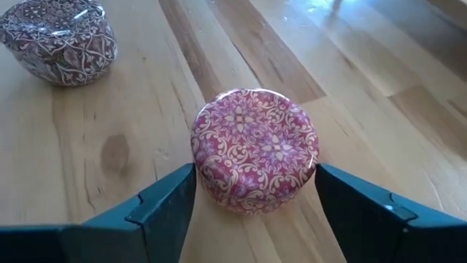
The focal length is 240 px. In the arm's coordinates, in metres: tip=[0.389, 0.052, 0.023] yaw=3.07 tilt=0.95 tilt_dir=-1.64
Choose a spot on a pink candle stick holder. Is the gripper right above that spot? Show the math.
Pink candle stick holder: at (255, 148)
Spot straight below the gripper: (261, 172)
Gap right in the picture ≈ -0.004 m
Gap up in the picture ≈ 0.009 m
Picture right, in the arm's axes = (cos(yaw), sin(yaw)) = (cos(3.07), sin(3.07)) = (-0.997, 0.072)
Picture up, in the arm's axes = (-sin(yaw), cos(yaw)) = (-0.072, -0.997)
Move = gap right × picture right + gap up × picture up = -0.004 × (-0.997, 0.072) + 0.009 × (-0.072, -0.997) = (0.003, -0.009) m
New position = tip + move = (0.389, 0.052) + (0.003, -0.009) = (0.392, 0.043) m
Length of the move = √(0.003² + (-0.009)²) = 0.009 m
Lined up (within 0.02 m)? 0.009 < 0.02, so yes
